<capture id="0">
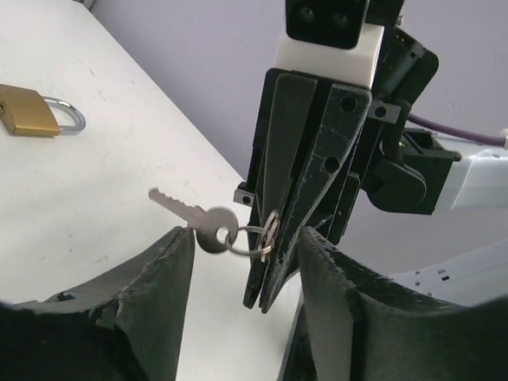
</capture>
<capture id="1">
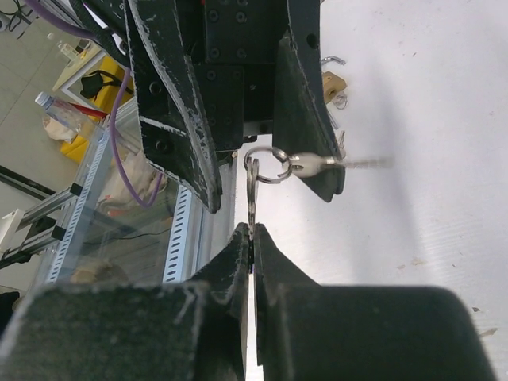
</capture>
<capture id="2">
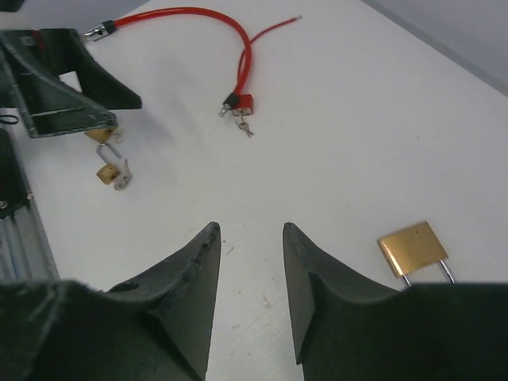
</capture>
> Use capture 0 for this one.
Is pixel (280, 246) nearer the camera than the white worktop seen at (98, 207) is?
yes
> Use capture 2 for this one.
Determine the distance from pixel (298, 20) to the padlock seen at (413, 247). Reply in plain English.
Around 471 millimeters, point to point.
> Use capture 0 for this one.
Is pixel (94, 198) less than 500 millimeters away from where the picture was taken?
yes
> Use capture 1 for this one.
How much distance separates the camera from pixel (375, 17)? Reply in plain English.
That's 459 millimeters.
